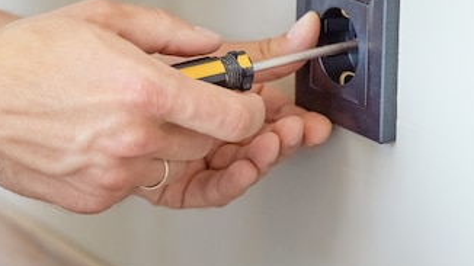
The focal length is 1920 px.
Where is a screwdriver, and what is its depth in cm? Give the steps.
Position in the image: (246, 67)
Edges: (175, 67), (358, 45)
Apparent size = sqrt((358 - 175)^2 + (67 - 45)^2) = 184 px
Real size ≈ 9.3 cm
Distance = focal length * real size / apparent size = 1920 * 9.3 / 184 = 97.0 cm
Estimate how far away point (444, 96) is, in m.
0.957
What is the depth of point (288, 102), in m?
1.063
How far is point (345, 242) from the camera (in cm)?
105.0
